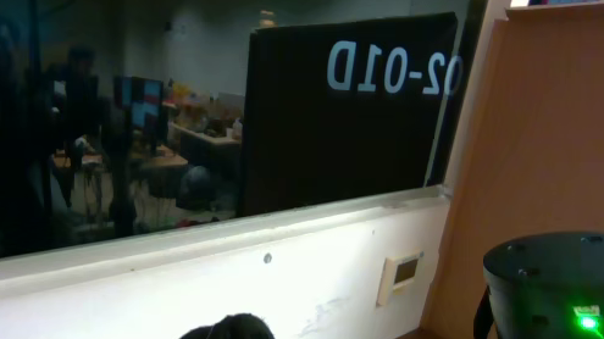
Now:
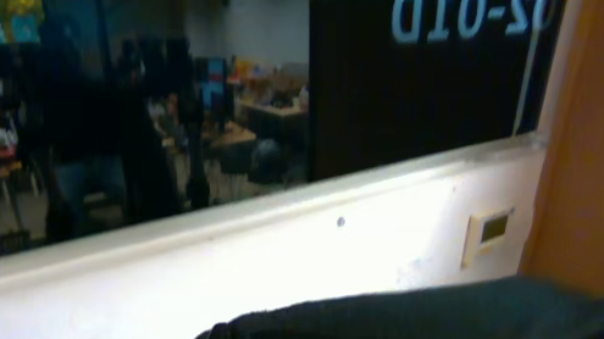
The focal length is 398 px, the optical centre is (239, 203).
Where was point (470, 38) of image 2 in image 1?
[393, 94]
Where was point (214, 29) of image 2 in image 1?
[154, 53]
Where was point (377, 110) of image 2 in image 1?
[307, 150]
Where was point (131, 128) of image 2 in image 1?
[55, 141]
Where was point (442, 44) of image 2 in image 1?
[369, 96]
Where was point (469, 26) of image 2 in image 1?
[393, 83]
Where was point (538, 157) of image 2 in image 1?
[444, 208]
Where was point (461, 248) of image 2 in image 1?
[377, 288]
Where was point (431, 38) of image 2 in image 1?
[360, 90]
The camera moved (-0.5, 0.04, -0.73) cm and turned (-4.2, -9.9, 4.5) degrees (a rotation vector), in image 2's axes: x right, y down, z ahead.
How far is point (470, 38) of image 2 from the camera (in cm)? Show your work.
Same point in image 1: (393, 94)
Lens distortion: small
Without the rotation = (393, 94) rotated by (4.2, 9.9, -4.5) degrees = (472, 35)
Disparity in y = 35 - 38 = -3 px, too small to triangulate
Estimated depth ~ 73.4 cm
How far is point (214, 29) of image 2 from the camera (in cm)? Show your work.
Same point in image 1: (154, 53)
Lens distortion: small
Without the rotation = (154, 53) rotated by (4.2, 9.9, -4.5) degrees = (210, 27)
Disparity in x = 210 - 214 = -4 px, too small to triangulate
Estimated depth ~ 54.6 cm
